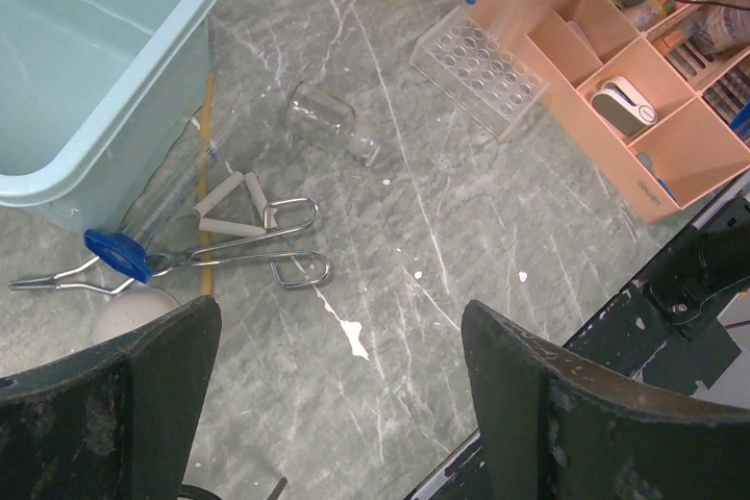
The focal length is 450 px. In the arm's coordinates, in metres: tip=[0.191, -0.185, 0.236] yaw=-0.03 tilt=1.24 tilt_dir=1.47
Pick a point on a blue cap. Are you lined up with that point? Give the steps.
Blue cap: pixel (115, 247)
Where the gripper would land if lowered vertically: (286, 368)
Error right in the picture: about -0.126 m
Error up in the picture: about 0.071 m
Picture right, in the arm's axes = (cos(yaw), sin(yaw)) = (cos(-0.03), sin(-0.03)) = (1.000, -0.030)
Picture up, in the arm's axes = (-sin(yaw), cos(yaw)) = (0.030, 1.000)
Move = error right * picture right + error up * picture up = -0.126 * (1.000, -0.030) + 0.071 * (0.030, 1.000) = (-0.124, 0.075) m
New position = tip + move = (0.191, -0.185) + (-0.124, 0.075) = (0.067, -0.110) m
Distance to move = sqrt((-0.124)^2 + 0.075^2) = 0.145 m
Lined up (within 0.02 m)? 0.145 >= 0.02, so no
